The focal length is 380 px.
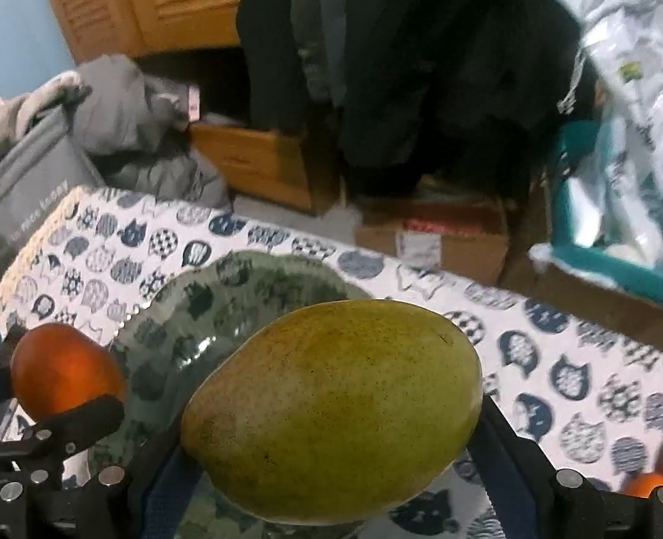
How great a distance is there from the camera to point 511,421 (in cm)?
22.2

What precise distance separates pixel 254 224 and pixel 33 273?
320 millimetres

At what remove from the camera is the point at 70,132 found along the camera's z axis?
453 millimetres

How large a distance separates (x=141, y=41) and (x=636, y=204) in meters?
0.965

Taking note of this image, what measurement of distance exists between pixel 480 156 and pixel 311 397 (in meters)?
0.580

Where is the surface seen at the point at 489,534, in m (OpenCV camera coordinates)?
(0.101, 0.167, 0.184)

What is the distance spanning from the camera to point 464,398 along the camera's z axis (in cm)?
8.0

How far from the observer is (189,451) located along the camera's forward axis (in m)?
0.081

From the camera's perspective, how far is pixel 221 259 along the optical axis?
348mm

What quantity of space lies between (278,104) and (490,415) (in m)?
0.554

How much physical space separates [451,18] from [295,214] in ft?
2.048

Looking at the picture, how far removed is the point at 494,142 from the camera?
19.48 inches

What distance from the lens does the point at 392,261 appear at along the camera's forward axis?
32.4 centimetres

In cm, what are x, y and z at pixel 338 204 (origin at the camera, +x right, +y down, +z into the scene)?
(1.7, -15.6, 91.2)

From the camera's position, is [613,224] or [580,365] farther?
[613,224]

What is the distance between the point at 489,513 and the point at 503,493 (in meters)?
0.172

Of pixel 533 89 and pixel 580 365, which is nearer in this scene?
pixel 580 365

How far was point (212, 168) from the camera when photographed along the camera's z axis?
2.904 feet

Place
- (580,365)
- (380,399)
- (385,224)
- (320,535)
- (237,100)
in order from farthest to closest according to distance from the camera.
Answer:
1. (237,100)
2. (385,224)
3. (580,365)
4. (320,535)
5. (380,399)

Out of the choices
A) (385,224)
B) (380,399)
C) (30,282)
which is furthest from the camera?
(385,224)

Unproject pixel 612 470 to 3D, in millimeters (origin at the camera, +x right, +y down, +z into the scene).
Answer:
(210, 145, 197)

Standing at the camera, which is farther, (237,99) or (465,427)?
(237,99)

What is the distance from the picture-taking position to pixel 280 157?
777mm
